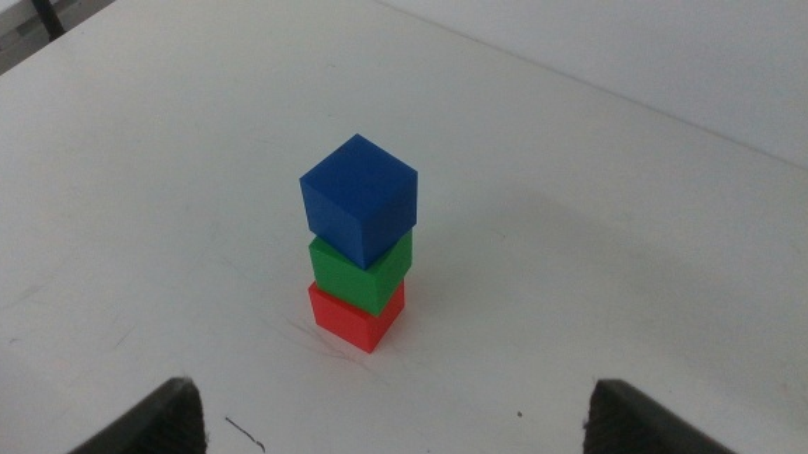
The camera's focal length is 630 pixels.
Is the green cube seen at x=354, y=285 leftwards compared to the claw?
Yes

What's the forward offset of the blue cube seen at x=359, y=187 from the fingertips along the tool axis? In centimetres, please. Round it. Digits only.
25

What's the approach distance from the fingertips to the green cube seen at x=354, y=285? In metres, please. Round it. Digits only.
0.28

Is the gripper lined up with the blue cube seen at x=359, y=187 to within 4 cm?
Yes

